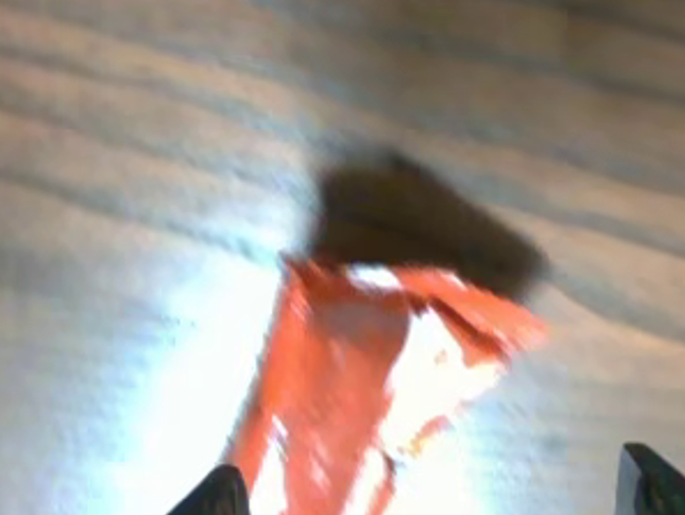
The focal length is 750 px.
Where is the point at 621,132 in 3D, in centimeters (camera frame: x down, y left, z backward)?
(-2.5, -5.6, -14.6)

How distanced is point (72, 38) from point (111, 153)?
0.91 inches

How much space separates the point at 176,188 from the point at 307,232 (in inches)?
1.11

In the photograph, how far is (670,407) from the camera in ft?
0.530

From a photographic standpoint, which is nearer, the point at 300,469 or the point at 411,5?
the point at 411,5

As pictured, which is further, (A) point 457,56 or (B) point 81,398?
(B) point 81,398

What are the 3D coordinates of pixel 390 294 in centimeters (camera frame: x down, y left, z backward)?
(0.7, -1.0, -14.9)

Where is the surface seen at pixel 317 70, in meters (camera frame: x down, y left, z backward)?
(-0.037, 0.005, -0.148)

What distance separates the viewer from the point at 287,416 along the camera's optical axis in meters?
0.162

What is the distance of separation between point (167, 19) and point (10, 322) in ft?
0.240

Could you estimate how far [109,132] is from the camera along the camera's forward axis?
155mm

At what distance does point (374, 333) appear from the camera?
151mm

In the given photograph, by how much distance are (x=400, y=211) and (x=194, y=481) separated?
0.078m

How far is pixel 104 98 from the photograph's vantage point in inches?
6.02

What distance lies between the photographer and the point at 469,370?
153mm

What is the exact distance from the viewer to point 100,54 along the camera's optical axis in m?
0.151

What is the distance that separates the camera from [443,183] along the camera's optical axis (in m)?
0.152

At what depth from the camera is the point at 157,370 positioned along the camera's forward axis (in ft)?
0.551

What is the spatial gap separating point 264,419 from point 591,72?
0.100 metres

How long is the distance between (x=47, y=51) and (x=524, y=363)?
117mm

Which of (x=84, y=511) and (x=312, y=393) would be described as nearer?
(x=312, y=393)
